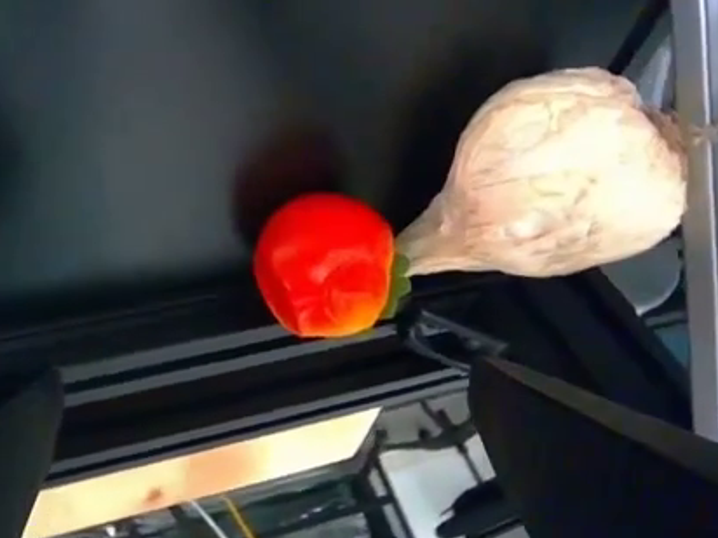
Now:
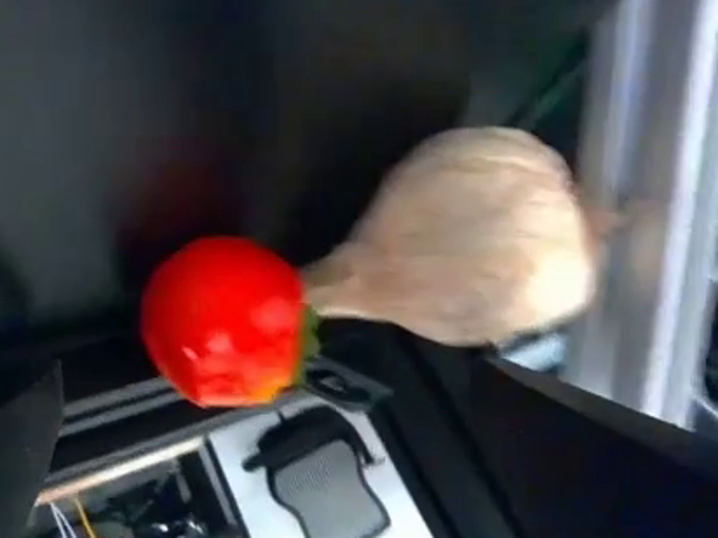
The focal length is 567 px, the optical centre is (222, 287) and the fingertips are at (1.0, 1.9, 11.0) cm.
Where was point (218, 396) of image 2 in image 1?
[313, 324]
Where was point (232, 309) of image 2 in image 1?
[321, 244]
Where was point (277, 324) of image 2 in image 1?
[363, 258]
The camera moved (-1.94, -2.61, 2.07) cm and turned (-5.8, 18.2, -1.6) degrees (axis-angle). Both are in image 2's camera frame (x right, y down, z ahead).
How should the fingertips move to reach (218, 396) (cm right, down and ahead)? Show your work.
Same point in image 1: (313, 324)
Lens distortion: small
With the camera's turn undone = (313, 324) rotated by (5.8, -18.2, 1.6) degrees = (131, 266)
Parallax in y = 266 - 396 = -130 px
Pixels from centre = 266 - 287 = -21 px
Depth = (focal length × move down - pixels from centre × move ahead) / parallax = (567 × (-2.61) - (-21) × 2.07) / (-130) = (-1479.87 - (-43.47)) / (-130) = -1436.4 / (-130) = 11.0 cm
Right of the camera = (x - centre x) × depth / focal length = (218 - 222) × 11.0 / 567 = -0.1 cm
Down from the camera = (y - centre y) × depth / focal length = (396 - 287) × 11.0 / 567 = 2.1 cm
Offset = (right, down, depth) - fingertips = (-0.1, 2.1, 11.0) - (1.0, 1.9, 11.0) = (-1.1, 0.2, 0.0) cm
If I closed now, would that point be between the fingertips? yes
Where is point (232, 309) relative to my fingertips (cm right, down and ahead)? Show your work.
Same point in image 1: (321, 244)
Lens distortion: small
With the camera's turn undone = (321, 244) rotated by (5.8, -18.2, 1.6) degrees = (141, 186)
Parallax in y = 186 - 309 = -123 px
Pixels from centre = 186 - 287 = -101 px
Depth = (focal length × move down - pixels from centre × move ahead) / parallax = (567 × (-2.61) - (-101) × 2.07) / (-123) = (-1479.87 - (-209.07)) / (-123) = -1270.8 / (-123) = 10.3 cm
Right of the camera = (x - centre x) × depth / focal length = (232 - 222) × 10.3 / 567 = 0.2 cm
Down from the camera = (y - centre y) × depth / focal length = (309 - 287) × 10.3 / 567 = 0.4 cm
Offset = (right, down, depth) - fingertips = (0.2, 0.4, 10.3) - (1.0, 1.9, 11.0) = (-0.8, -1.5, -0.7) cm
If I closed now, would that point be between the fingertips? maybe
